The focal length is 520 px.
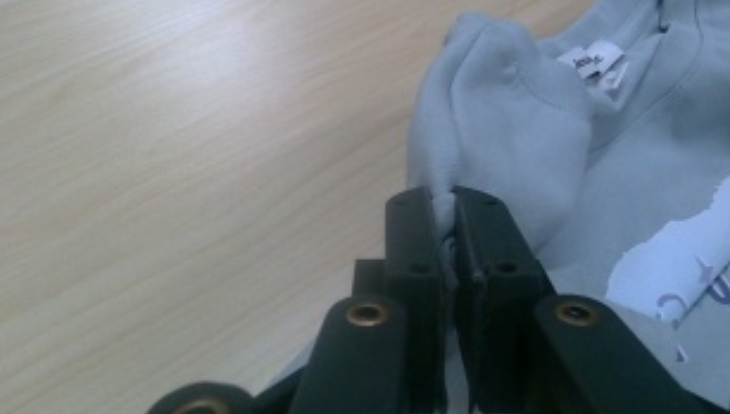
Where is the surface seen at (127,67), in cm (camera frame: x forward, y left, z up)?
(28.5, 12.9, 7.6)

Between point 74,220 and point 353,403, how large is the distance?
211mm

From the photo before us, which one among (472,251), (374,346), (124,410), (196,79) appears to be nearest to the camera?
(374,346)

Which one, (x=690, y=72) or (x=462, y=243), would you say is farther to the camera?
(x=690, y=72)

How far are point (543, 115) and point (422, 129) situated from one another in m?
0.053

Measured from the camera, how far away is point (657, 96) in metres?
0.237

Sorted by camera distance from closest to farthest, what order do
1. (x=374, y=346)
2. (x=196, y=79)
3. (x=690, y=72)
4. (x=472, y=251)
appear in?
1. (x=374, y=346)
2. (x=472, y=251)
3. (x=690, y=72)
4. (x=196, y=79)

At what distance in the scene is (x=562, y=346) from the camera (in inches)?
2.55

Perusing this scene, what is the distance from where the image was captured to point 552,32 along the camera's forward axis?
0.327 meters

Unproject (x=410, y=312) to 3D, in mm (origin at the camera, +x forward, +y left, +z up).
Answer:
(79, -7, -16)

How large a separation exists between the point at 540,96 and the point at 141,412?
0.570 ft

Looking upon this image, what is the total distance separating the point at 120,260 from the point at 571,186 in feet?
0.584

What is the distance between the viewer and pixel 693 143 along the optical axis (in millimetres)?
242

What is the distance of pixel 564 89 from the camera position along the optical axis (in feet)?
0.550

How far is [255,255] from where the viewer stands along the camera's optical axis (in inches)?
8.75

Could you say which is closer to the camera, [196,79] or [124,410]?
[124,410]

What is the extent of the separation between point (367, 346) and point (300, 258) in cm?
15.9

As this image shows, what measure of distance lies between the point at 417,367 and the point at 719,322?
0.195 meters

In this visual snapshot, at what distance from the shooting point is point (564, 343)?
6.5 centimetres

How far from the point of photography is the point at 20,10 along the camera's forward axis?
0.307 meters

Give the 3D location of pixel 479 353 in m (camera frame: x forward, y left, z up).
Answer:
(0.080, -0.018, -0.023)

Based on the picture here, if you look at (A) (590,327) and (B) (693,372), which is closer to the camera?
(A) (590,327)

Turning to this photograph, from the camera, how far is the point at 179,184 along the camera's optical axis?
0.242 m
